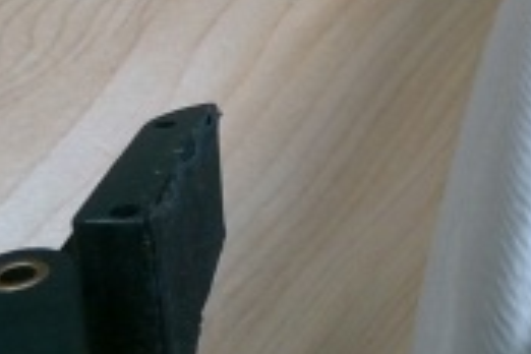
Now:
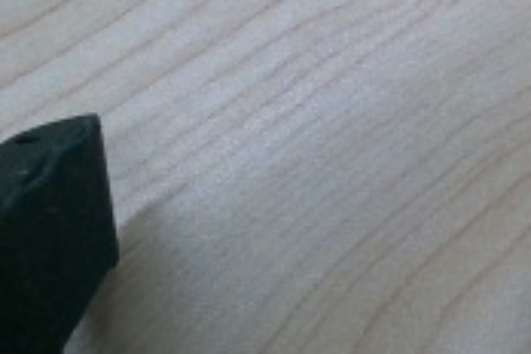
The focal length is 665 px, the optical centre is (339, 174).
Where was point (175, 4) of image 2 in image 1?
out of view
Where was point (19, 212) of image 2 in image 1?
on the gripper
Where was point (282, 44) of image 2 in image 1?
out of view
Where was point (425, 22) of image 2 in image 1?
out of view
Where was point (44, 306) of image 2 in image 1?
on the gripper
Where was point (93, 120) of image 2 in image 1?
on the gripper
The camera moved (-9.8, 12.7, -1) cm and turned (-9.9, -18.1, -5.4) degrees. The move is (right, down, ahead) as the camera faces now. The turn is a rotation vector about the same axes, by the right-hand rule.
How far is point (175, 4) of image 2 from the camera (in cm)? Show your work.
Same point in image 1: out of view, so can't triangulate
Depth ≈ 11.8 cm
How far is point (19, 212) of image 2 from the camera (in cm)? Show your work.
Same point in image 1: it moves with the camera, so can't triangulate
Depth ≈ 6.8 cm
